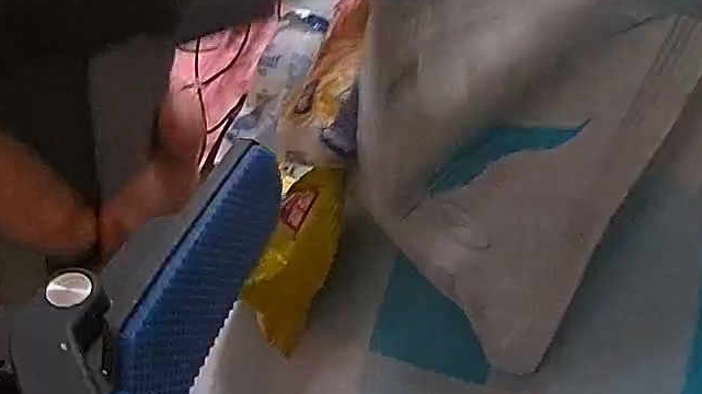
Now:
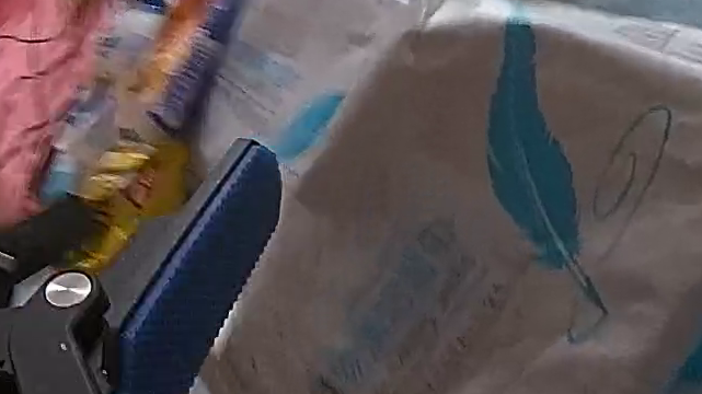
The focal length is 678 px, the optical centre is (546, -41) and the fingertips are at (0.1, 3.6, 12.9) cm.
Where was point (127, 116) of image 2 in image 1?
[293, 138]
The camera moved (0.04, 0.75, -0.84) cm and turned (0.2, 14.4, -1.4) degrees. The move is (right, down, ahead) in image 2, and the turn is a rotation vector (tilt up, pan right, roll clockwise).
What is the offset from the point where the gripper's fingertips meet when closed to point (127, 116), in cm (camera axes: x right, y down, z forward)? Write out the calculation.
In image 1: (293, 138)
Lens distortion: too large to triangulate
Depth by eye ≈ 20.2 cm
Right of the camera ≈ -14.9 cm
Down from the camera ≈ 5.6 cm
Offset = (right, down, depth) - fingertips = (-14.9, 5.6, 20.2) - (0.1, 3.6, 12.9) = (-15.0, 2.0, 7.3) cm
Between the fingers? no
